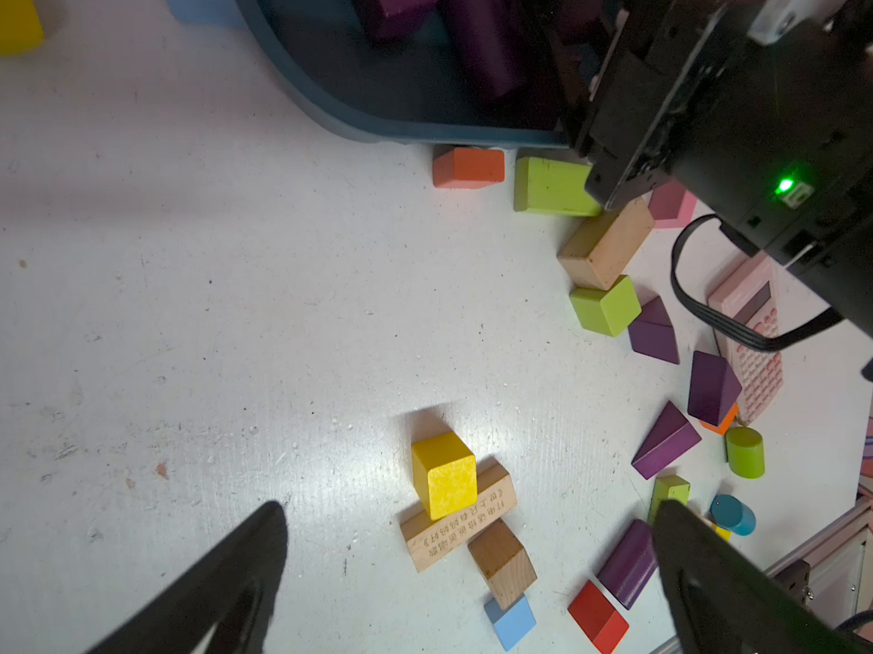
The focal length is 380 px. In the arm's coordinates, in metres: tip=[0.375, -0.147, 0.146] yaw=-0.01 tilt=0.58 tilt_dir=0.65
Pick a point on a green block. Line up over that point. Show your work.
Green block: pixel (552, 192)
Spot straight below the gripper: (361, 380)
Error right in the picture ≈ 0.113 m
Error up in the picture ≈ 0.099 m
Picture right, in the arm's axes = (cos(yaw), sin(yaw)) = (cos(-0.01), sin(-0.01)) = (1.000, -0.010)
Picture up, in the arm's axes = (-sin(yaw), cos(yaw)) = (0.010, 1.000)
Move = error right · picture right + error up · picture up = 0.113 · (1.000, -0.010) + 0.099 · (0.010, 1.000) = (0.114, 0.098) m
Target = tip + move = (0.375, -0.147) + (0.114, 0.098) = (0.489, -0.049) m
Distance to move = √(0.114² + 0.098²) = 0.150 m
Lined up before the move (within 0.02 m)? 0.150 ≥ 0.02, so no
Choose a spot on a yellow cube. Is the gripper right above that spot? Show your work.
Yellow cube: pixel (446, 478)
Spot straight below the gripper: (361, 380)
Error right in the picture ≈ 0.038 m
Error up in the picture ≈ -0.051 m
Picture right, in the arm's axes = (cos(yaw), sin(yaw)) = (cos(-0.01), sin(-0.01)) = (1.000, -0.010)
Picture up, in the arm's axes = (-sin(yaw), cos(yaw)) = (0.010, 1.000)
Move = error right · picture right + error up · picture up = 0.038 · (1.000, -0.010) + (-0.051) · (0.010, 1.000) = (0.037, -0.051) m
Target = tip + move = (0.375, -0.147) + (0.037, -0.051) = (0.412, -0.198) m
Distance to move = √(0.037² + (-0.051)²) = 0.063 m
Lined up (within 0.02 m)? 0.063 ≥ 0.02, so no
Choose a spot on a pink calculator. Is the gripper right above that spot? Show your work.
Pink calculator: pixel (744, 297)
Spot straight below the gripper: (361, 380)
Error right in the picture ≈ 0.327 m
Error up in the picture ≈ 0.028 m
Picture right, in the arm's axes = (cos(yaw), sin(yaw)) = (cos(-0.01), sin(-0.01)) = (1.000, -0.010)
Picture up, in the arm's axes = (-sin(yaw), cos(yaw)) = (0.010, 1.000)
Move = error right · picture right + error up · picture up = 0.327 · (1.000, -0.010) + 0.028 · (0.010, 1.000) = (0.327, 0.025) m
Target = tip + move = (0.375, -0.147) + (0.327, 0.025) = (0.702, -0.122) m
Distance to move = √(0.327² + 0.025²) = 0.328 m
Lined up (within 0.02 m)? 0.328 ≥ 0.02, so no
